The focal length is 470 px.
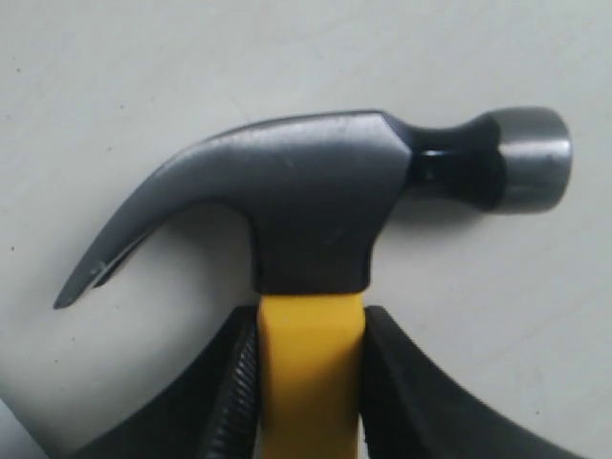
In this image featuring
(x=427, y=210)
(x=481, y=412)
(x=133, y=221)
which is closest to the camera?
(x=481, y=412)

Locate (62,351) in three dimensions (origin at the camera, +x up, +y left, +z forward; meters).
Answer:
(-0.037, 0.065, 0.127)

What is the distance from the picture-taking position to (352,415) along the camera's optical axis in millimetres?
106

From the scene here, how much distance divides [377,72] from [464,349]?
74 millimetres

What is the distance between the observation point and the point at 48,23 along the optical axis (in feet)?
0.362

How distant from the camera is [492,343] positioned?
12.3 cm

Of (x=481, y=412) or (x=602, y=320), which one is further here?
(x=602, y=320)

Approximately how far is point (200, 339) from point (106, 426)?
37 millimetres

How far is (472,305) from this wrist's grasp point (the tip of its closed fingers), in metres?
0.043

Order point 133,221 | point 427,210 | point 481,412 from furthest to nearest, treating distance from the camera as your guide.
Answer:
point 427,210, point 133,221, point 481,412

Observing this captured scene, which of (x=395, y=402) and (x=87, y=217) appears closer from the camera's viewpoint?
(x=395, y=402)

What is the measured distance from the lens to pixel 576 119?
0.363 feet

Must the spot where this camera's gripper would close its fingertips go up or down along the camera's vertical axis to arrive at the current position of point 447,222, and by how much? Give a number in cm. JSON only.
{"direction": "up", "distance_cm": 3.1}

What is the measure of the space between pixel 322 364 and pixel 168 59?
78 millimetres

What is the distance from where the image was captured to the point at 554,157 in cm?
9.1

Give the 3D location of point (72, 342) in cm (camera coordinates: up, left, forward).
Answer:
(-3.5, 6.2, 12.7)

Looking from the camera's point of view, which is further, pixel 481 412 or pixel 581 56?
pixel 581 56

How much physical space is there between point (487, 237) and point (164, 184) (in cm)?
7.7

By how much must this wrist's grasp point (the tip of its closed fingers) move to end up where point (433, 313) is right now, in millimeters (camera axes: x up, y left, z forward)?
(8, -32, 2)

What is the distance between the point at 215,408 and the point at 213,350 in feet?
0.067

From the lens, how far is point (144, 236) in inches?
3.91

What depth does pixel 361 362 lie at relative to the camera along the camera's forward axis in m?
0.106

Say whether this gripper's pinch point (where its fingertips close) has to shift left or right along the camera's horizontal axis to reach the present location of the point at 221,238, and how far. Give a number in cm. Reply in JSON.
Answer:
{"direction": "left", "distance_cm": 2.3}

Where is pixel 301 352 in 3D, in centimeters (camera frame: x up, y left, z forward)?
(-3.0, 0.1, 10.2)

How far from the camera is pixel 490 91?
11.0cm

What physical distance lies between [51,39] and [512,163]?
0.345 feet

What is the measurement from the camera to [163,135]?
0.376ft
